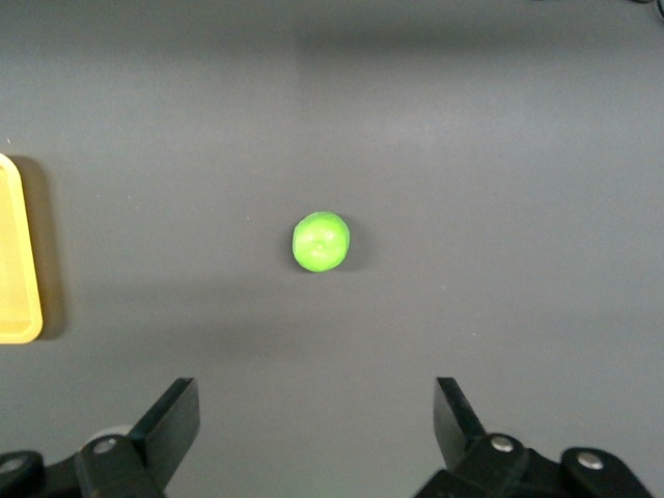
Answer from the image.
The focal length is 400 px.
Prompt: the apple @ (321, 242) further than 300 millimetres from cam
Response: Yes

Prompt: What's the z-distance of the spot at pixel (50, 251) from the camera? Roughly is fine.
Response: Around 557 millimetres

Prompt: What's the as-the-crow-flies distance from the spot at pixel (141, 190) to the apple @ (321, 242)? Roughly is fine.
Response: Around 261 millimetres

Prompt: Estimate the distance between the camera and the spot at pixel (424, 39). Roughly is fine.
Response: Around 507 millimetres

